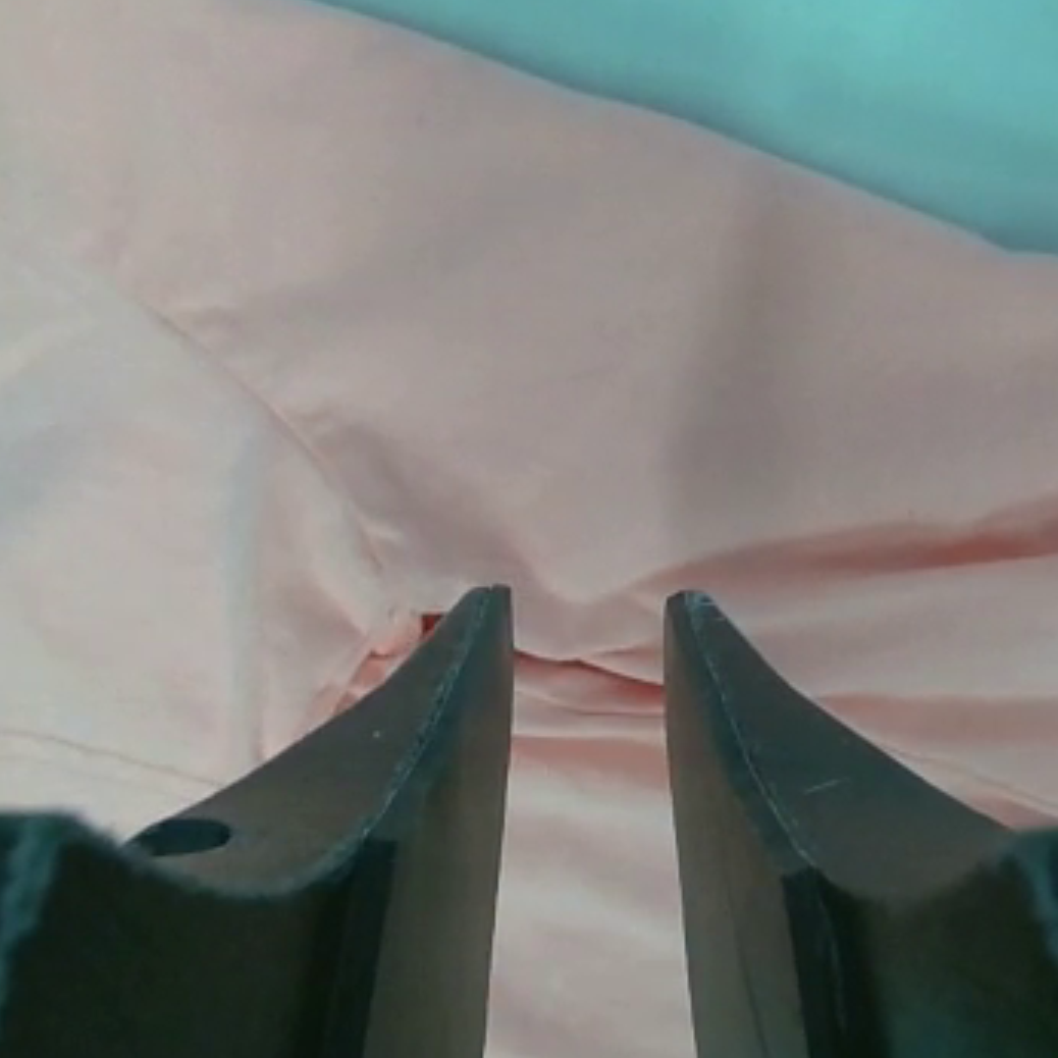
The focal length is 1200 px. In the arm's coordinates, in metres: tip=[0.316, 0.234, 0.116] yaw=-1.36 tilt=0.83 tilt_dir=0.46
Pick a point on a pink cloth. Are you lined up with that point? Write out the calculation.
Pink cloth: at (148, 319)
Spot straight below the gripper: (713, 521)
Offset right in the picture ≈ -0.127 m
Offset up in the picture ≈ 0.042 m
Picture right, in the arm's axes = (cos(yaw), sin(yaw)) = (cos(-1.36), sin(-1.36)) = (0.209, -0.978)
Picture up, in the arm's axes = (-sin(yaw), cos(yaw)) = (0.978, 0.209)
Move = offset right × picture right + offset up × picture up = -0.127 × (0.209, -0.978) + 0.042 × (0.978, 0.209) = (0.015, 0.133) m
Goal = tip + move = (0.316, 0.234) + (0.015, 0.133) = (0.331, 0.367) m
Length of the move = √(0.015² + 0.133²) = 0.134 m
Lined up (within 0.02 m)? 0.134 ≥ 0.02, so no
